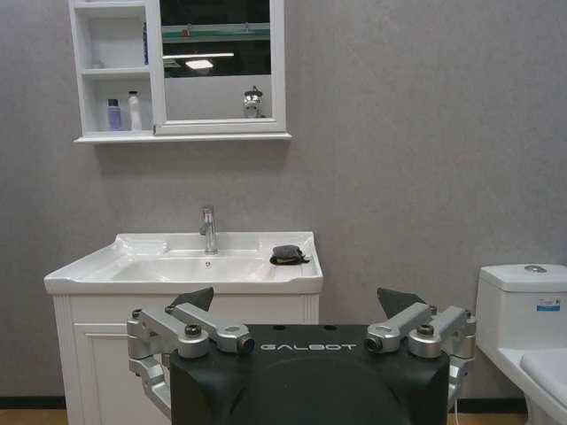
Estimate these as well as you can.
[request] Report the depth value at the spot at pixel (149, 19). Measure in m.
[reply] 1.19
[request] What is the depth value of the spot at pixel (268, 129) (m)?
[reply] 1.22
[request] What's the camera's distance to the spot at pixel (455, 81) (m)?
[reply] 1.27
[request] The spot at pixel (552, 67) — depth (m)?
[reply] 1.25
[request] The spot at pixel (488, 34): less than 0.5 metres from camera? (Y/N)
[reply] N
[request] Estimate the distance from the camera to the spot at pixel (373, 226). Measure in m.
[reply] 1.37
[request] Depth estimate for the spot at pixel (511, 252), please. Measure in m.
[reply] 1.36
